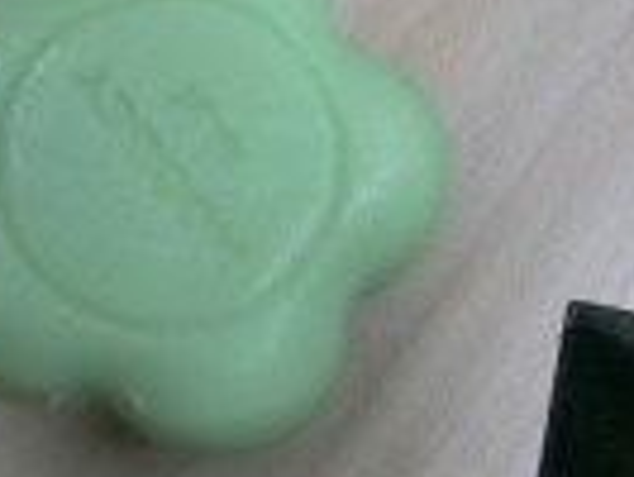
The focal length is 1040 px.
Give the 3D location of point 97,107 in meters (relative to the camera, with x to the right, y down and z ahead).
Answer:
(-0.024, -0.015, 0.113)

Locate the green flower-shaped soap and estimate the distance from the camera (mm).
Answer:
(178, 174), 114 mm

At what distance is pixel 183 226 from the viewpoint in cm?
11.3

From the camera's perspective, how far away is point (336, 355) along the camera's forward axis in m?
0.118

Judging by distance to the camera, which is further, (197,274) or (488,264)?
(488,264)

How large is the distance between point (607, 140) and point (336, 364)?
0.210ft

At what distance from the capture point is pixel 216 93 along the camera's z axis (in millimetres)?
116

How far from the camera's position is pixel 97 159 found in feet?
0.368

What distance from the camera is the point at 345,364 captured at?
15.0 cm

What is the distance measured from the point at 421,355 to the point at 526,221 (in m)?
0.025

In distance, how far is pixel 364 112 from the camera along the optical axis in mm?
120

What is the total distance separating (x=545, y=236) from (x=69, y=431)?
0.241 feet

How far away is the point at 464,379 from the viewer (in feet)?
0.500

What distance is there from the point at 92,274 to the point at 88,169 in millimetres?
12

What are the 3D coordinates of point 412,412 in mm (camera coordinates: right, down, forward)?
(13, 25, 150)

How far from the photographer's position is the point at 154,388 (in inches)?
4.39

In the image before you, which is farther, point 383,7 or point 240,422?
point 383,7
